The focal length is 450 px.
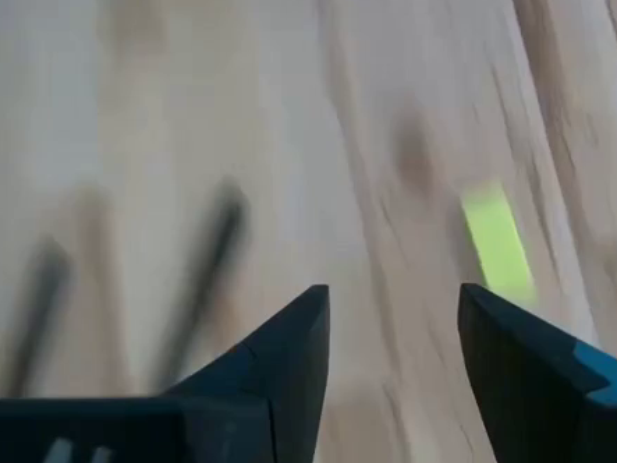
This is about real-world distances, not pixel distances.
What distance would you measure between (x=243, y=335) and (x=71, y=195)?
0.359ft

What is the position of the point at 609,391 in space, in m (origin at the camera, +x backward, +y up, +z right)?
(-0.055, -0.021, 0.040)

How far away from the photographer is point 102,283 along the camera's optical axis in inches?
8.83

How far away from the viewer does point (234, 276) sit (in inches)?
8.40

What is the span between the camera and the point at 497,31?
8.08 inches

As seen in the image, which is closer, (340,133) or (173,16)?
(340,133)

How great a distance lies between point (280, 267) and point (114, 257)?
80 millimetres

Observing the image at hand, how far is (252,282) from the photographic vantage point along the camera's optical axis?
21.2 cm

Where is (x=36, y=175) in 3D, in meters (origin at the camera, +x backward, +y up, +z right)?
(-0.237, 0.028, -0.133)

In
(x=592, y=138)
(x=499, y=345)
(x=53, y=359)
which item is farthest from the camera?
(x=53, y=359)

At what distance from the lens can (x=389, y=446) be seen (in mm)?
194

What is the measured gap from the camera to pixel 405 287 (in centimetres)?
20.0

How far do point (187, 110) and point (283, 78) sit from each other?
0.05m

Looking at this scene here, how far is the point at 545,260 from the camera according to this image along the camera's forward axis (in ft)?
0.62

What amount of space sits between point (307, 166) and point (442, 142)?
64mm

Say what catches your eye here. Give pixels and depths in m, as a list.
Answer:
- yellow eraser (499,246): 0.195 m

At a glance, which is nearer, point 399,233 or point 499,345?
point 499,345

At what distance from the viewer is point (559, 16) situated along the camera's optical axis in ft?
0.66
